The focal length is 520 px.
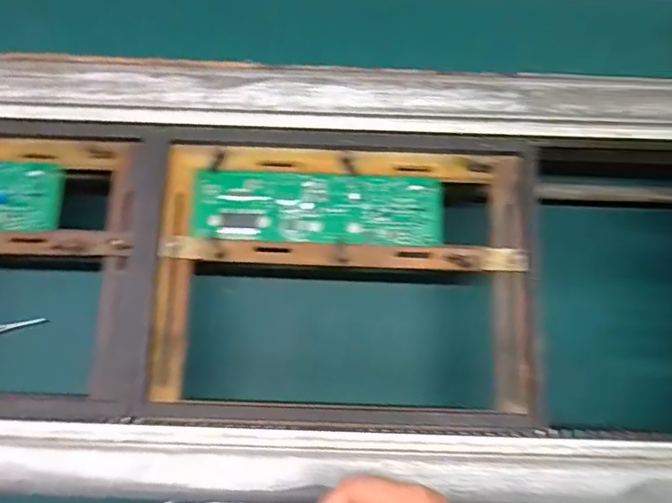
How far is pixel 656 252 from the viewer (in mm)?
546

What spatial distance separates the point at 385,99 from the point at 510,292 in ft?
0.591

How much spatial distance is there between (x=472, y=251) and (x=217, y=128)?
0.223 metres

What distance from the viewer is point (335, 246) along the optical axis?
40.6 centimetres

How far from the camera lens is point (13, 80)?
413 millimetres

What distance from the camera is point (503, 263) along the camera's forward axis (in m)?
0.405

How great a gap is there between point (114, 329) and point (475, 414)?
276 millimetres

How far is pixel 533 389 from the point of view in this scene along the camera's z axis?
390 mm

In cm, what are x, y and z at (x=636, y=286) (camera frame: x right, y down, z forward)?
(31.5, 3.7, 55.8)

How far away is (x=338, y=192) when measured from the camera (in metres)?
0.413

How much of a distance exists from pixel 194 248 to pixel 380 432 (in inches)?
7.69

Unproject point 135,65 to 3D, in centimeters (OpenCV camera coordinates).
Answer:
(-16.2, -15.0, 41.3)

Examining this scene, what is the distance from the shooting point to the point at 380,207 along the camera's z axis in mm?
413

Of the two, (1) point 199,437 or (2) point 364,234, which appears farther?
(2) point 364,234

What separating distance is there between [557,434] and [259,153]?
312 mm

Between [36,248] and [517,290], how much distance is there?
1.213 feet

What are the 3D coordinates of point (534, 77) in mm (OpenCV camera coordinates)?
(160, -141, 427)

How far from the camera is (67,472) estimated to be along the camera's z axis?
348mm

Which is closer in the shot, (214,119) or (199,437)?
(199,437)

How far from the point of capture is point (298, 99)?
41.5 centimetres

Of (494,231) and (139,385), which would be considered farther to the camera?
(494,231)
